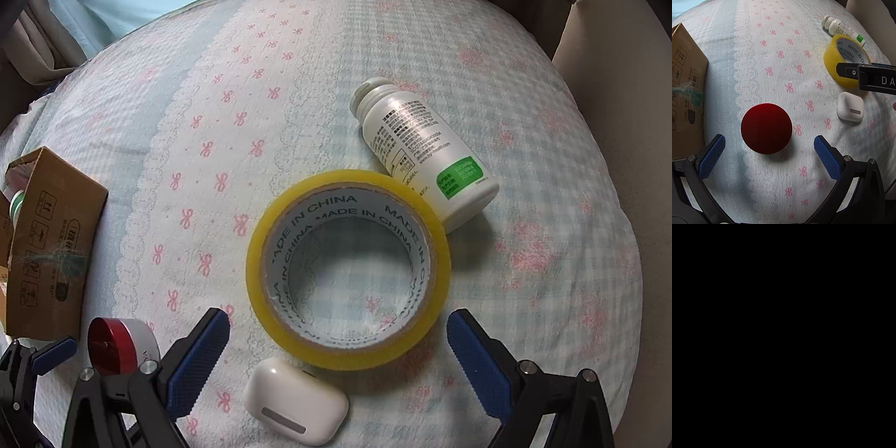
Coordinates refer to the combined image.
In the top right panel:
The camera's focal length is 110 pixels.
How wide is the red-lidded jar at (766,128), for grasping purposes? Report lengths in meters. Number only.
=> 0.052
The red-lidded jar at (766,128) and the bed at (752,42): distance? Report lengths in meters. Number only.
=> 0.155
